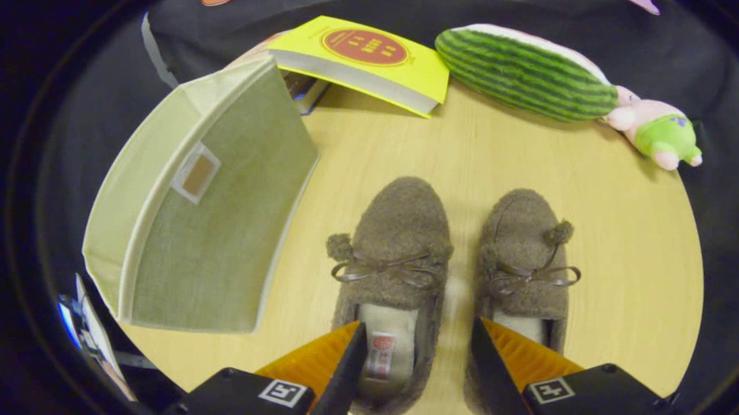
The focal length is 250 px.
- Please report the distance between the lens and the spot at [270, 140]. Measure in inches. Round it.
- 9 inches
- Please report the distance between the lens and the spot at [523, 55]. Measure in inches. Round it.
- 9 inches
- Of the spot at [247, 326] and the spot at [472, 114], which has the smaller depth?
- the spot at [247, 326]
